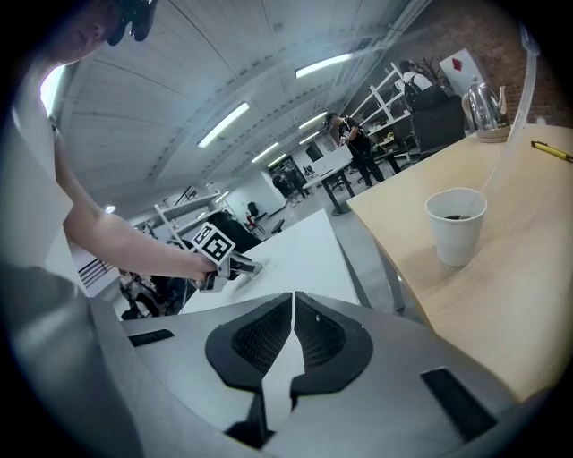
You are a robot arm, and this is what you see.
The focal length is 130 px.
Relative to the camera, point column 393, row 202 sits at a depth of 1.0 ft.
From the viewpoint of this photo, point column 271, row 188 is 16.9 ft away.
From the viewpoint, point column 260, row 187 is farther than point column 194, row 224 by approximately 9.0 ft.
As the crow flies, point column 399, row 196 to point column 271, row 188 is 17.1 ft.
